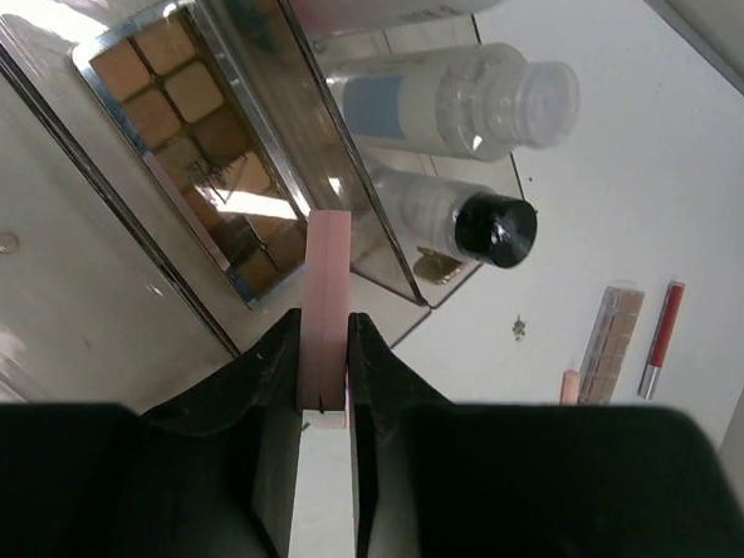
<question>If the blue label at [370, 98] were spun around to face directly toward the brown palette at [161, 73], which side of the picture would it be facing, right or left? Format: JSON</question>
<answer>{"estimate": "left"}</answer>
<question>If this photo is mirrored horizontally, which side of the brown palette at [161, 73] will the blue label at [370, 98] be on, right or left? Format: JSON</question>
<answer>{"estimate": "left"}</answer>
